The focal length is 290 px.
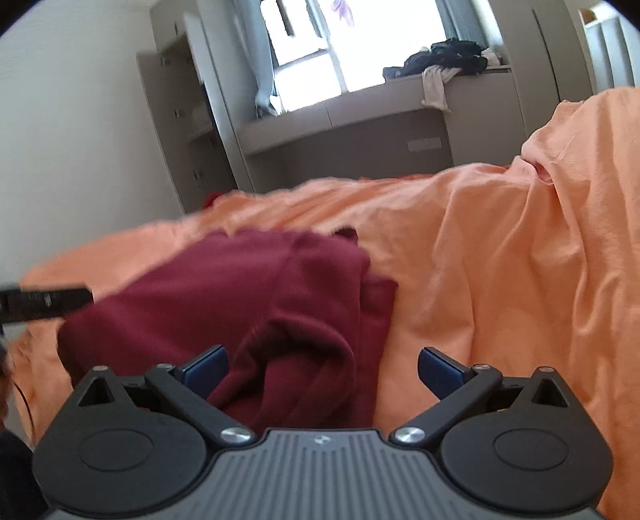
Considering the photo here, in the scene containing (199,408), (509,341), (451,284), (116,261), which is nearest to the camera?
(199,408)

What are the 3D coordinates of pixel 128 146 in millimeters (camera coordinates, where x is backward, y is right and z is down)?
(-1613, -1390, -934)

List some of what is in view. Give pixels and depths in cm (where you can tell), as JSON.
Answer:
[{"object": "wardrobe", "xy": [180, 119], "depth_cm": 197.5}, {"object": "garment", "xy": [248, 303]}, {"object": "orange bed cover", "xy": [499, 280], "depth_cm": 21.8}]

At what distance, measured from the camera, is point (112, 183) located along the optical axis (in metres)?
1.543

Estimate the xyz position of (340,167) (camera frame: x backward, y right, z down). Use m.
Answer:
(-2.268, 0.129, -0.889)

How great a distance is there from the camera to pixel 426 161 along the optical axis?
6.612ft

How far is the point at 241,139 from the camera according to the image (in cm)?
189.9

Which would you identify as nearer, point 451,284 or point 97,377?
point 97,377

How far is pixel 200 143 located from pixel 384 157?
1.536m

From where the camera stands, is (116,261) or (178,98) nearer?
(116,261)

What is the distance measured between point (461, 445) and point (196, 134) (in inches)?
101.89

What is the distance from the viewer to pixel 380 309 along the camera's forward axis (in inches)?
8.82

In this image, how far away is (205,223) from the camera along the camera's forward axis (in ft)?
2.630

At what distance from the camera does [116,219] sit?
159.9 centimetres

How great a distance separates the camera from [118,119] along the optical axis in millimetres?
1495

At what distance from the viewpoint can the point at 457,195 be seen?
0.292m

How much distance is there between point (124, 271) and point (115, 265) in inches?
6.94

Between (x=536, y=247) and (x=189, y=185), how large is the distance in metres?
2.414
